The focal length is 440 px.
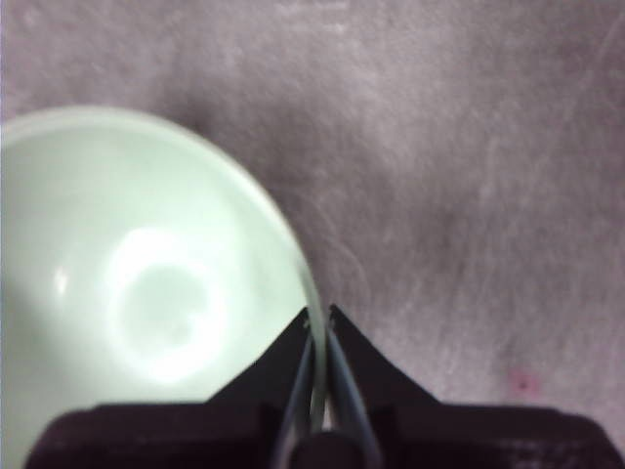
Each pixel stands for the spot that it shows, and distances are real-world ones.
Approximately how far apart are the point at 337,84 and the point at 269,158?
4.2 centimetres

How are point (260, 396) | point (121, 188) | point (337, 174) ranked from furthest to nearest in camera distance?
point (337, 174) → point (121, 188) → point (260, 396)

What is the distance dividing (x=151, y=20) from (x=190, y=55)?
2.9cm

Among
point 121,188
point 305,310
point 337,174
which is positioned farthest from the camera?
point 337,174

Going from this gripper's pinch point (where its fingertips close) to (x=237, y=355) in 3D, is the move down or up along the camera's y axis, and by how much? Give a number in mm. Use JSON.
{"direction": "down", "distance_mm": 20}

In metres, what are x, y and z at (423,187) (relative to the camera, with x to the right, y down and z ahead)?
(0.040, -0.018, 0.171)

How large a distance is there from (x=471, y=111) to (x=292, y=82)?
0.074 metres

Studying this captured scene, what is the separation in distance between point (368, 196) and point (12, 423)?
146mm

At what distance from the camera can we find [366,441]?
7.5cm

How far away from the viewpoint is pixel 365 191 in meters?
0.175

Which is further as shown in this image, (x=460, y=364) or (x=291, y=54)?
(x=291, y=54)

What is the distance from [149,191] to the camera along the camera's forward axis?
0.510ft

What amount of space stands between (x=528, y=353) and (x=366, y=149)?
0.096m

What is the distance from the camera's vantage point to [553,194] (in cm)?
16.0

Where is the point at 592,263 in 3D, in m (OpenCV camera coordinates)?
(0.095, 0.011, 0.155)

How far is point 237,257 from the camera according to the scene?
163 mm

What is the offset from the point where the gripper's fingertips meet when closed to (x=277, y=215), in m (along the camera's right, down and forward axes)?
(-0.015, -0.032, 0.024)

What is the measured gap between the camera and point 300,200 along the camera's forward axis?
0.181 m

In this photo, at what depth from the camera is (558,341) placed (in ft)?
0.509

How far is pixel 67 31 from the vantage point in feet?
0.714

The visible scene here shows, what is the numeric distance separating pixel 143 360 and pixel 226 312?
0.036m

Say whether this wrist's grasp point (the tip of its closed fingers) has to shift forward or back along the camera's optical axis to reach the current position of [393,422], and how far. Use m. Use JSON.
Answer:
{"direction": "back", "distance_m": 0.074}

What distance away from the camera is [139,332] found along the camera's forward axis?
0.553 feet

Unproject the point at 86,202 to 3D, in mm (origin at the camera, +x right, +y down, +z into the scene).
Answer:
(-81, -11, 154)

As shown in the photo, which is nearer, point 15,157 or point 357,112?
point 15,157

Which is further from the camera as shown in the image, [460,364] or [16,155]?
[460,364]

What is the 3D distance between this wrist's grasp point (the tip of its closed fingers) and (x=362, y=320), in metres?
0.041
